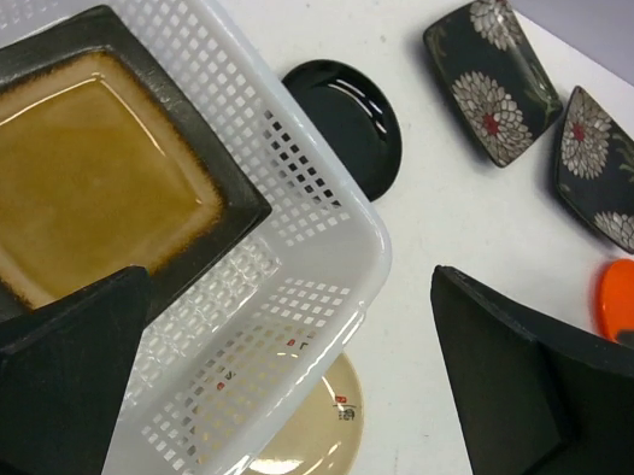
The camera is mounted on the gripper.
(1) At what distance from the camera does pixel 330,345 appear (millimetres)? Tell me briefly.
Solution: Maybe 312 mm.
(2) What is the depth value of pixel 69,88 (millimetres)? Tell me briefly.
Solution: Maybe 320 mm.
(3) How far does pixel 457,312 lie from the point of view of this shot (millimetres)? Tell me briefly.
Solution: 127 mm.
